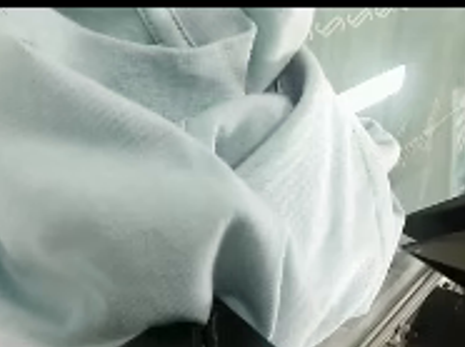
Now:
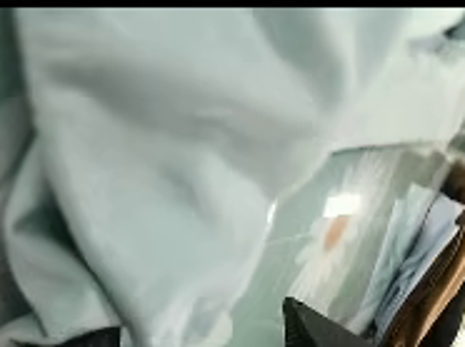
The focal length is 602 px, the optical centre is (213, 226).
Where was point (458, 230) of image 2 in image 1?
out of view
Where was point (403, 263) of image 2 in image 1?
out of view
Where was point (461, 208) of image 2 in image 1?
out of view
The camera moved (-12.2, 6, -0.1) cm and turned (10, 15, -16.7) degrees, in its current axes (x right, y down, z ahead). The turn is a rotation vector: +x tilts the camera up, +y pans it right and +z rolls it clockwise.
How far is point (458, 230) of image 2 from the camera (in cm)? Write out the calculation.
In image 1: out of view, so can't triangulate
Depth by eye ≈ 69.8 cm
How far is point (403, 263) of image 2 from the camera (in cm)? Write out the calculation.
In image 1: out of view, so can't triangulate
Depth by eye ≈ 73.7 cm
